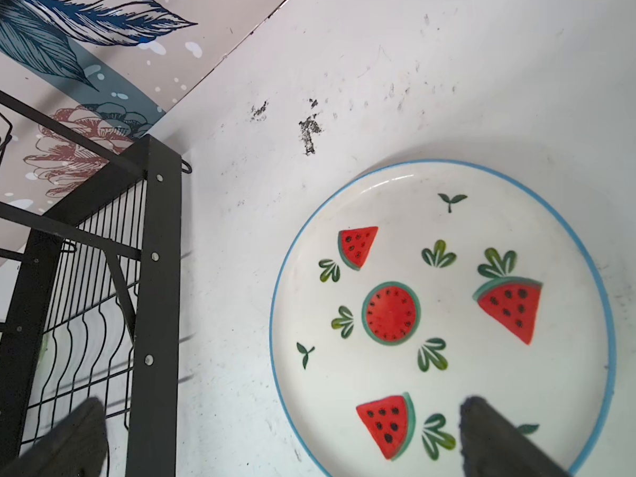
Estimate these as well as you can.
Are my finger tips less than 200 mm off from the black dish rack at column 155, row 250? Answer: nope
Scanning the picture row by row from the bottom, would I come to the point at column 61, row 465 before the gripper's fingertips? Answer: yep
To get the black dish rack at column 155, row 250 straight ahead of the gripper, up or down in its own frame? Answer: down
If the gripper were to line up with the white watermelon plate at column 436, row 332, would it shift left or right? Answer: right
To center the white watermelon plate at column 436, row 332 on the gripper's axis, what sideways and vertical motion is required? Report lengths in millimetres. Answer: right by 100 mm / down by 79 mm
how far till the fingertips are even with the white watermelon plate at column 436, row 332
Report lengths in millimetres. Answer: 108 mm
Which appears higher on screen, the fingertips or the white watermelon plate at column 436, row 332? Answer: the white watermelon plate at column 436, row 332
